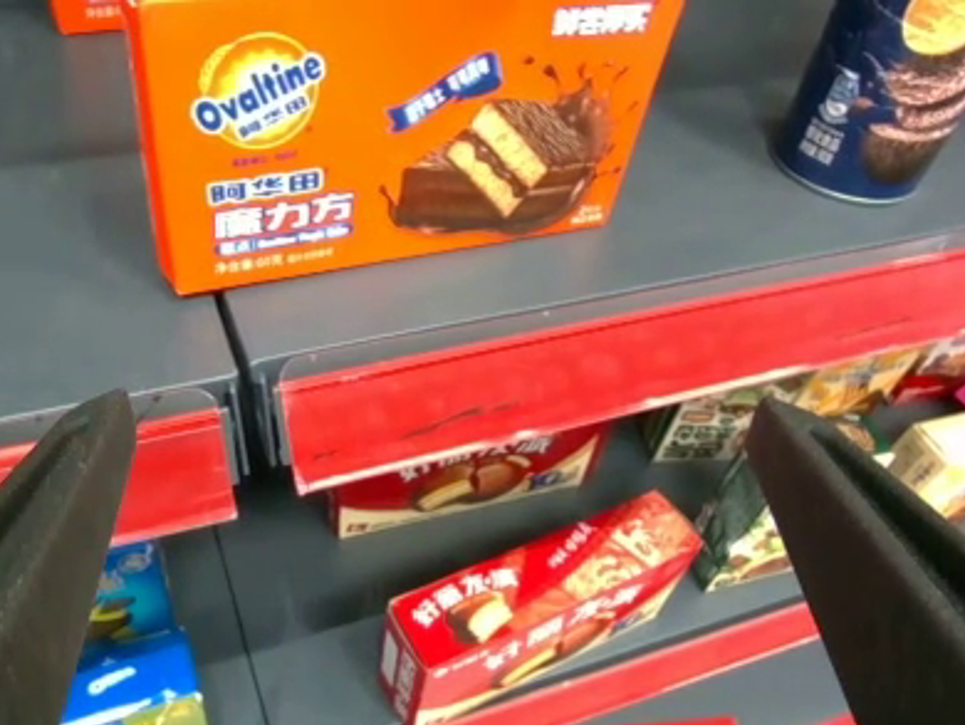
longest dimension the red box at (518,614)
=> 24.5 centimeters
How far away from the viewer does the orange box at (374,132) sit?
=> 25.2 centimeters
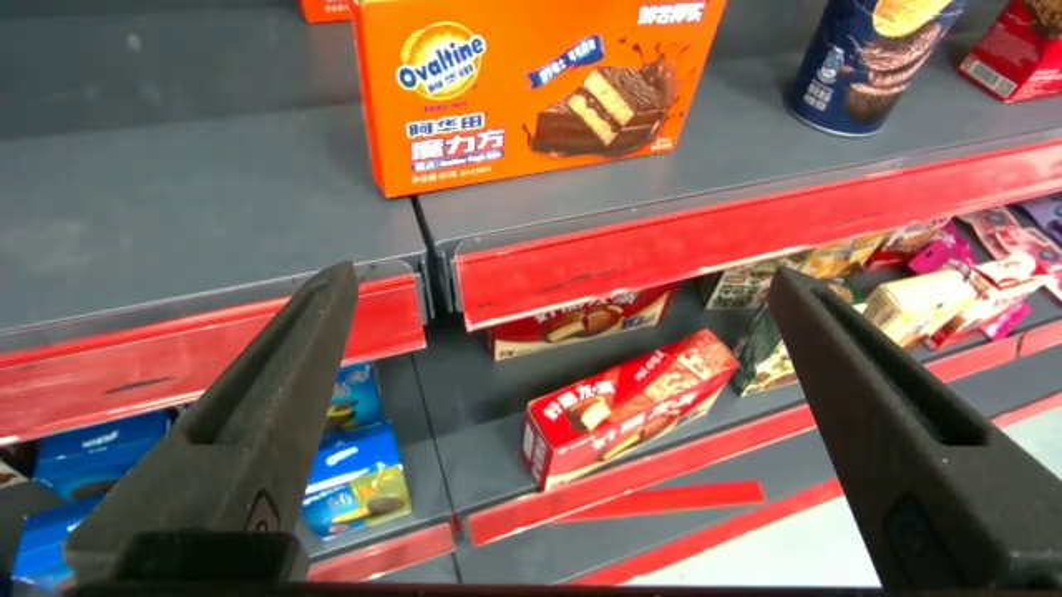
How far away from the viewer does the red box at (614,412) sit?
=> 53.6 centimeters
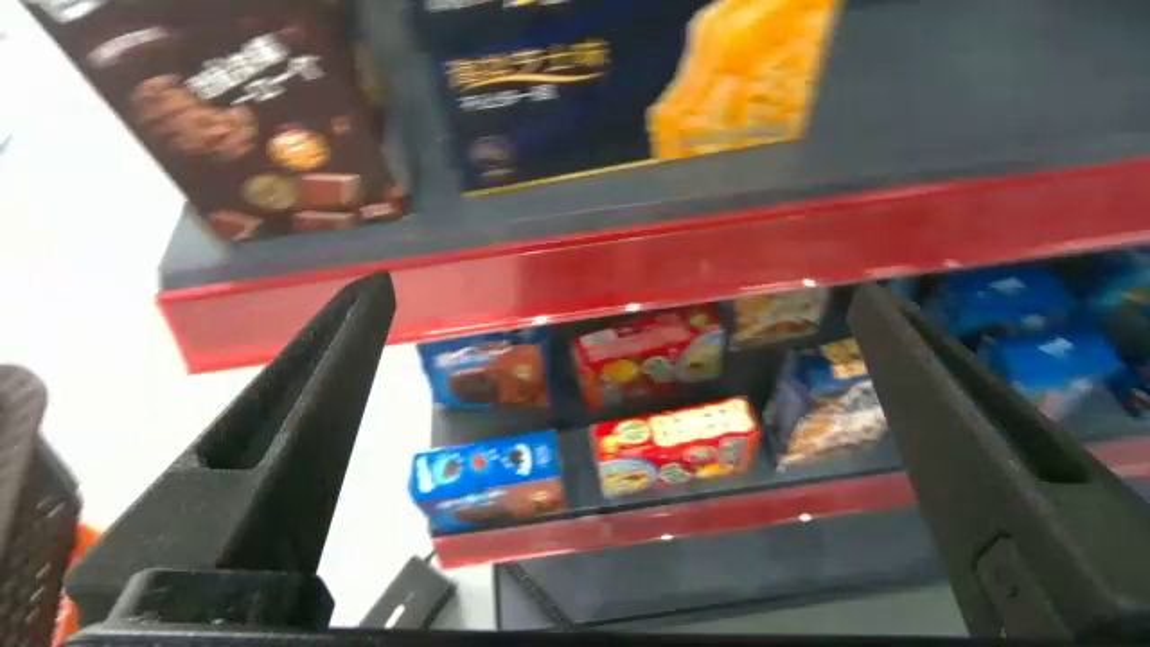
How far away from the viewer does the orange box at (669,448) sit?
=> 50.5 centimeters
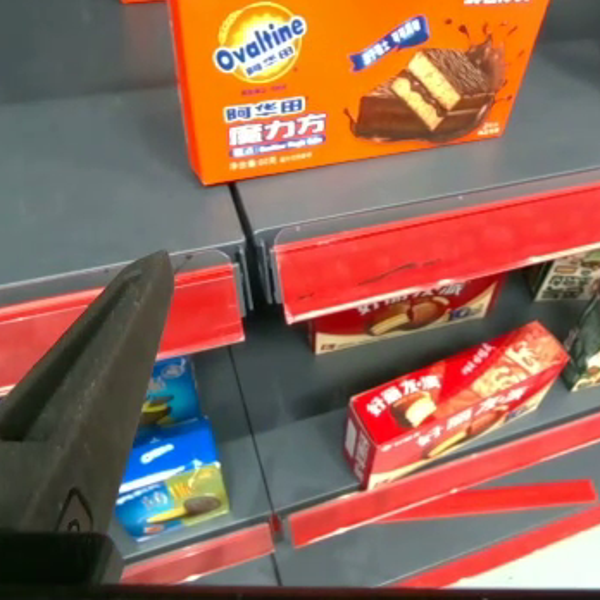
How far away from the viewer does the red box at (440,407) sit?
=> 53.6 centimeters
